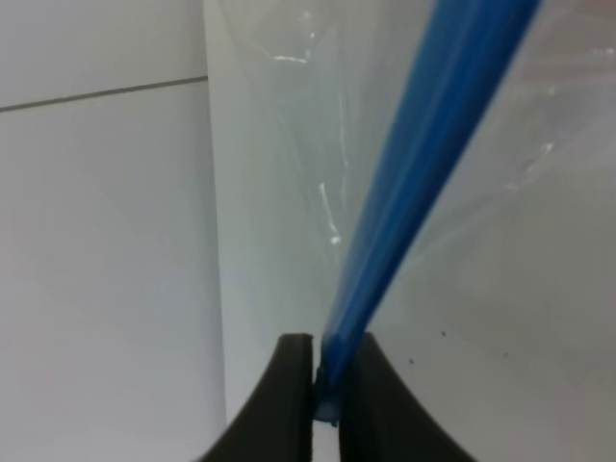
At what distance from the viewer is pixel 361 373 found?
102 millimetres

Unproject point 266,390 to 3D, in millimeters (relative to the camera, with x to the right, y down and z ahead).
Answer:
(-8, 26, 99)

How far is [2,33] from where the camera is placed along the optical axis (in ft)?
0.978

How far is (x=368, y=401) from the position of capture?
0.094m

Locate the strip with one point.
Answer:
(423,163)

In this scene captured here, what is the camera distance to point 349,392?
10.7cm

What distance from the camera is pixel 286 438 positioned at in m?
0.084

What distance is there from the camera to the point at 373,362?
0.107 meters

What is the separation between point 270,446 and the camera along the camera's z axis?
8.1 centimetres

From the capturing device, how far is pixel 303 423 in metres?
0.095
